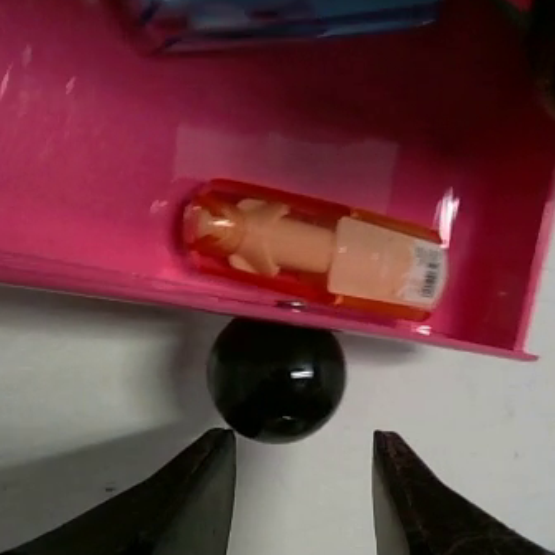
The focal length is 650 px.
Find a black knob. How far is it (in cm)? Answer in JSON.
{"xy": [276, 374], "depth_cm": 13.4}
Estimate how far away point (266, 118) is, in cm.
15.3
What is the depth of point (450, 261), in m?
0.206
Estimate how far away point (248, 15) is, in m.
0.131
